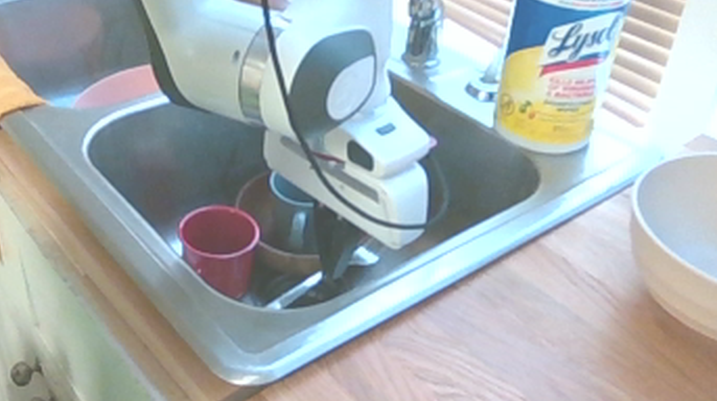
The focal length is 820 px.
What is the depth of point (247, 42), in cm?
64.2
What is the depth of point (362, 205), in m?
0.77
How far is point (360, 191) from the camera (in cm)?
76.9
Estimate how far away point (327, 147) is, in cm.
74.4
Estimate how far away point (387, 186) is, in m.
0.72
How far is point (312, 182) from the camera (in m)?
0.82
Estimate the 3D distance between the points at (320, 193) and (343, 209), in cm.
3.4
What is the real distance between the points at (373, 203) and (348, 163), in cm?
4.5
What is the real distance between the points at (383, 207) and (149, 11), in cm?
27.3
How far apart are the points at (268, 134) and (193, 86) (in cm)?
19.2
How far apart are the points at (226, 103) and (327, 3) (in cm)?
11.2
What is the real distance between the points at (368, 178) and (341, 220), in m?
0.10
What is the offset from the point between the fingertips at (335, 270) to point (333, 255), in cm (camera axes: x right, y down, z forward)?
-0.5, -1.8, -2.6
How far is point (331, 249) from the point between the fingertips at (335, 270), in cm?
3.7
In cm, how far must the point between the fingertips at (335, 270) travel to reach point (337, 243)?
5.2
